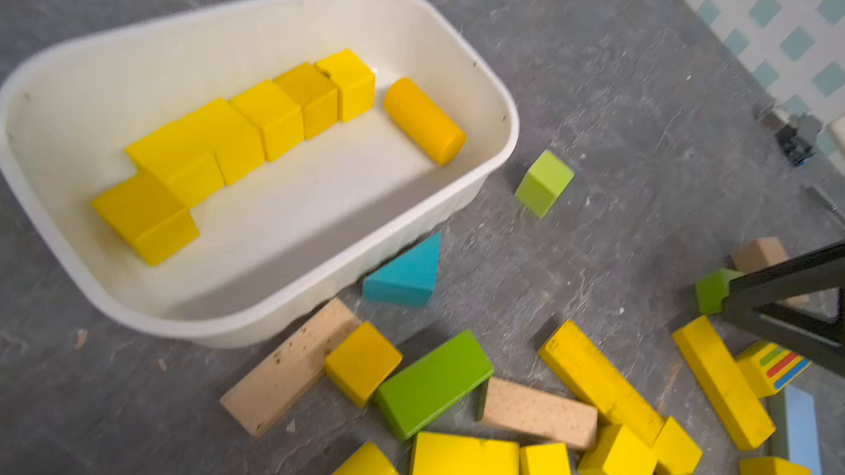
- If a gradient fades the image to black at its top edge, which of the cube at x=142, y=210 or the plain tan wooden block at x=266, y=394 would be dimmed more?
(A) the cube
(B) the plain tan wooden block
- A
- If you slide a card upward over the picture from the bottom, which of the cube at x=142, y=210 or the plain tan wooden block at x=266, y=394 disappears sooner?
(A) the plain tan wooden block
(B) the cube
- A
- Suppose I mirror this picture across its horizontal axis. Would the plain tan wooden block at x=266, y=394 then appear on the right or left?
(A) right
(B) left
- B
